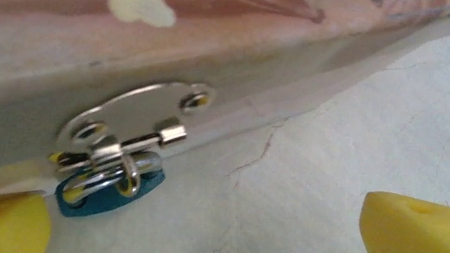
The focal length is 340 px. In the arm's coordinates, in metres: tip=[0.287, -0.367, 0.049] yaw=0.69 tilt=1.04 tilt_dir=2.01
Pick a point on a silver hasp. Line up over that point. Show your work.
Silver hasp: pixel (133, 126)
Spot straight below the gripper: (171, 226)
Error right in the picture ≈ -0.027 m
Error up in the picture ≈ 0.009 m
Picture right, in the arm's axes = (cos(yaw), sin(yaw)) = (cos(0.69), sin(0.69)) = (0.771, 0.637)
Picture up, in the arm's axes = (-sin(yaw), cos(yaw)) = (-0.637, 0.771)
Move = error right × picture right + error up × picture up = -0.027 × (0.771, 0.637) + 0.009 × (-0.637, 0.771) = (-0.027, -0.010) m
Goal = tip + move = (0.287, -0.367) + (-0.027, -0.010) = (0.260, -0.377) m
Distance to move = √((-0.027)² + (-0.010)²) = 0.029 m
Lined up to begin with (within 0.02 m)? 0.029 ≥ 0.02, so no
